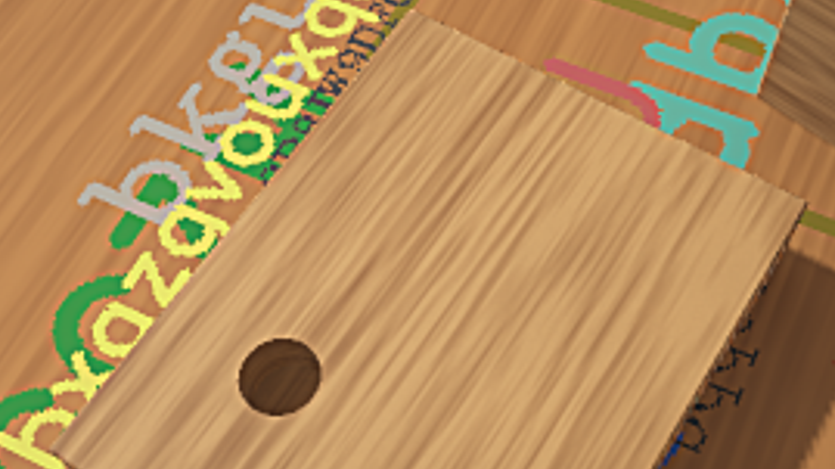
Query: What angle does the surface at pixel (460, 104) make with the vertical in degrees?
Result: 90
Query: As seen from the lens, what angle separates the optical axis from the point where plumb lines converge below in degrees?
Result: 30
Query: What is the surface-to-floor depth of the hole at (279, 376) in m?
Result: 0.011
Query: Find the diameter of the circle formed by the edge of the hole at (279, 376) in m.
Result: 0.013
